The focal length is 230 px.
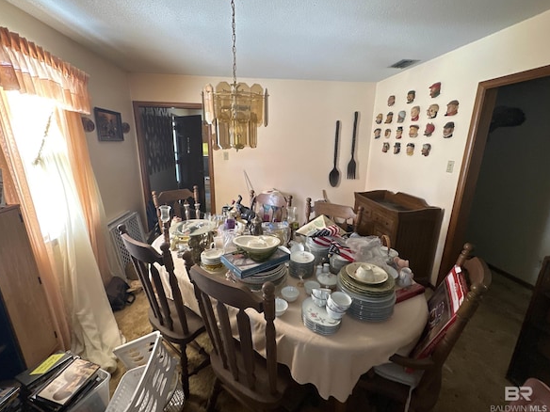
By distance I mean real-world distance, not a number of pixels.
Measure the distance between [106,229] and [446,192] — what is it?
323cm

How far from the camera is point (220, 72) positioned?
2.71 m

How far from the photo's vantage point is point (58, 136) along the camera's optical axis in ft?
5.20

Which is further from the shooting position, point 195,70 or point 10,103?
point 195,70

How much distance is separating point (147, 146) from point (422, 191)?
141 inches

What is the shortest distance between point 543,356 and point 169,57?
3.64m

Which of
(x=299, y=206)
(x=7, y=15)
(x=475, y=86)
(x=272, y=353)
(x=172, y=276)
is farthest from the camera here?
(x=299, y=206)

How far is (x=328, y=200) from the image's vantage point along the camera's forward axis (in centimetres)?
347

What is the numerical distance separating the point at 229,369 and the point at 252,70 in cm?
286

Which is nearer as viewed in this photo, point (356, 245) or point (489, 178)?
point (356, 245)

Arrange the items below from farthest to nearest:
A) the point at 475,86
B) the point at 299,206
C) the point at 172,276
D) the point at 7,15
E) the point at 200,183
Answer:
the point at 200,183 → the point at 299,206 → the point at 475,86 → the point at 7,15 → the point at 172,276

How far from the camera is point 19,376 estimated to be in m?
1.02

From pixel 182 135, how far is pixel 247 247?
3.87m

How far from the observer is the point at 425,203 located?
7.88 ft

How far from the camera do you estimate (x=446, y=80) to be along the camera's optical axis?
6.99ft

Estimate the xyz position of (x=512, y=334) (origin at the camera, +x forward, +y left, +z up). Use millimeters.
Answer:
(1869, -1863, -1009)

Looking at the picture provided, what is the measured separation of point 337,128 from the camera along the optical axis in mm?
3187

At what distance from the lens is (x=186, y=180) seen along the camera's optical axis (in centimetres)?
446

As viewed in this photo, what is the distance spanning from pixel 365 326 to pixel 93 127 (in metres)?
2.73

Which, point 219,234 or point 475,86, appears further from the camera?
point 475,86

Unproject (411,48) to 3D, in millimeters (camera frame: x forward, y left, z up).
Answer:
(1983, -1175, 1371)

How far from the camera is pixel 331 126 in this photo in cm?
320

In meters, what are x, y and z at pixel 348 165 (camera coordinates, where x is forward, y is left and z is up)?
(3.35, -1.07, 0.61)
